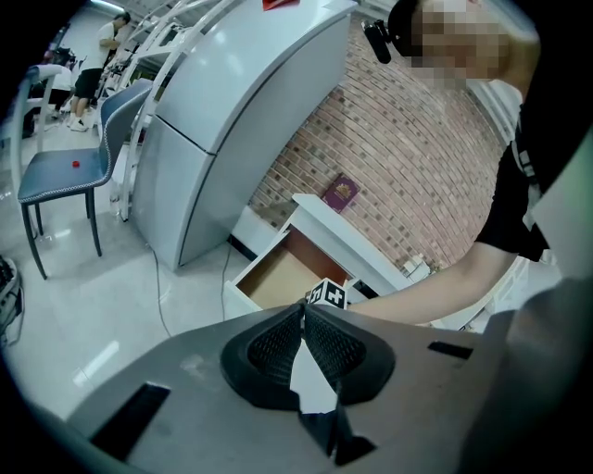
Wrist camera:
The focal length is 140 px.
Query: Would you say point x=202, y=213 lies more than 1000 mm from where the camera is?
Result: no
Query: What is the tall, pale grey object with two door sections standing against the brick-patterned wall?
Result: It is a refrigerator.
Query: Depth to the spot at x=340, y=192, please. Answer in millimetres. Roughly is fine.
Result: 840 mm
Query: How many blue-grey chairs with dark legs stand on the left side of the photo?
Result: One chair
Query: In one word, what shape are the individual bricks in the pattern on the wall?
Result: Rectangular
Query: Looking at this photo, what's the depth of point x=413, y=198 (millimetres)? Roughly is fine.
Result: 792 mm
